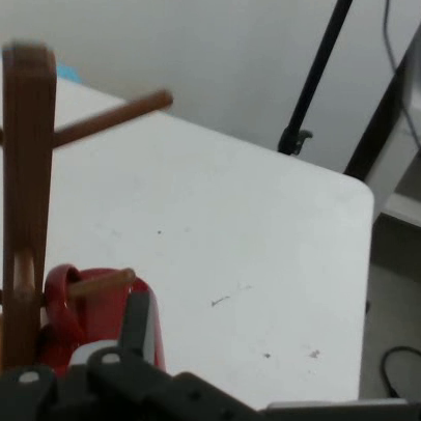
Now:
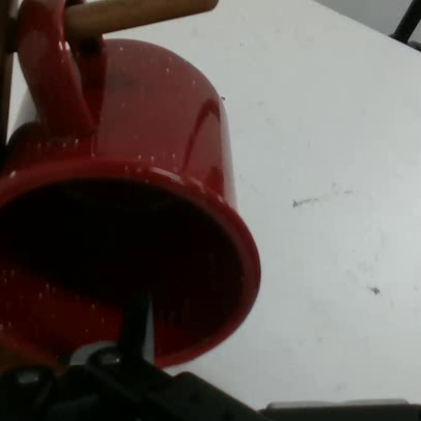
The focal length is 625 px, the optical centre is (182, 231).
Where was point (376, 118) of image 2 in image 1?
[266, 224]
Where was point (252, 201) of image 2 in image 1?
[185, 307]
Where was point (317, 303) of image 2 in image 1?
[230, 371]
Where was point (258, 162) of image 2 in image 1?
[187, 276]
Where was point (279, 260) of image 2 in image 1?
[204, 346]
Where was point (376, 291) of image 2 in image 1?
[268, 356]
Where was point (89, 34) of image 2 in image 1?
[79, 297]
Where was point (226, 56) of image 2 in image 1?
[159, 196]
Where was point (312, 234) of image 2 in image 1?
[225, 323]
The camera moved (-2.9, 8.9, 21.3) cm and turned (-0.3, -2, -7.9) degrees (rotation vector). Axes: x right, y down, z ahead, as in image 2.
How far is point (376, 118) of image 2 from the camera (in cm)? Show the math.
In image 1: (266, 224)
Lens distortion: small
Without the rotation = (266, 224) rotated by (0.3, 2, 7.9) degrees = (289, 234)
Disparity in y = 234 − 118 = 116 px
Pixels from centre = 234 − 231 = 3 px
Depth = (focal length × move down − pixels from centre × move ahead) ÷ disparity = (625 × 8.9 − 3 × 21.3) ÷ 116 = (5562.5 − 63.9) ÷ 116 = 5498.6 ÷ 116 = 47.4 cm
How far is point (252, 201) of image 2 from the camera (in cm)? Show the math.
In image 1: (185, 307)
Lens distortion: small
Without the rotation = (185, 307) rotated by (0.3, 2, 7.9) degrees = (196, 305)
Disparity in y = 305 − 201 = 104 px
Pixels from centre = 305 − 231 = 74 px
Depth = (focal length × move down − pixels from centre × move ahead) ÷ disparity = (625 × 8.9 − 74 × 21.3) ÷ 104 = (5562.5 − 1576.2) ÷ 104 = 3986.3 ÷ 104 = 38.3 cm
